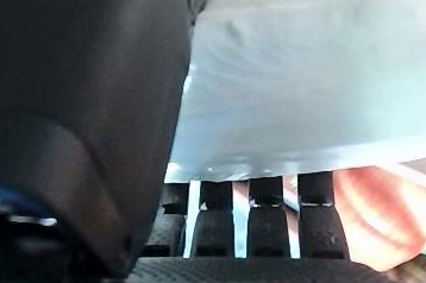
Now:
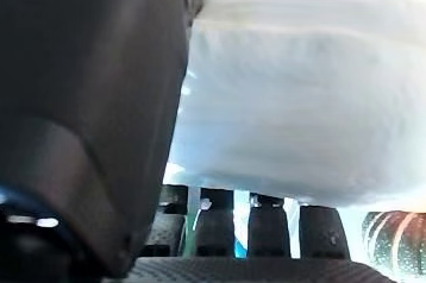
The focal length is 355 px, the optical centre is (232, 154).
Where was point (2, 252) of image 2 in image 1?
on the gripper
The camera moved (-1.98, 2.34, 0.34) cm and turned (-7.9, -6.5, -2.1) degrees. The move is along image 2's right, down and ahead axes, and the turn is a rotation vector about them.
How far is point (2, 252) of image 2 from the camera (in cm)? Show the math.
Same point in image 1: it moves with the camera, so can't triangulate
Estimated depth: about 4.8 cm
